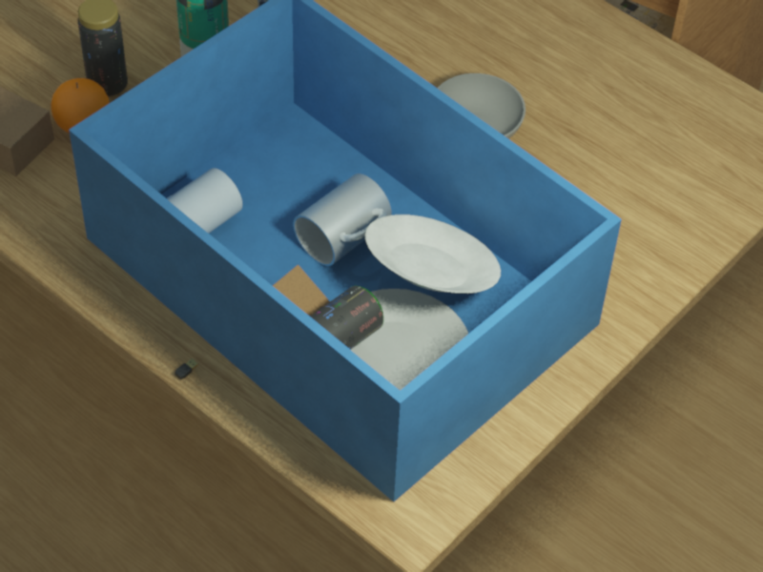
estimated depth of the mug at (x=340, y=219) = 2.3 meters
distant one of the spot at pixel (x=422, y=69), the USB stick at (x=185, y=369) = the spot at pixel (x=422, y=69)
which farther the spot at pixel (x=647, y=110) or the spot at pixel (x=589, y=291) = the spot at pixel (x=647, y=110)
the plate at (x=432, y=254) depth value = 2.3 meters
the jar at (x=102, y=45) distance from lens = 2.5 meters
camera depth of the spot at pixel (x=448, y=352) = 2.0 meters
the spot at pixel (x=532, y=335) camera distance = 2.2 meters
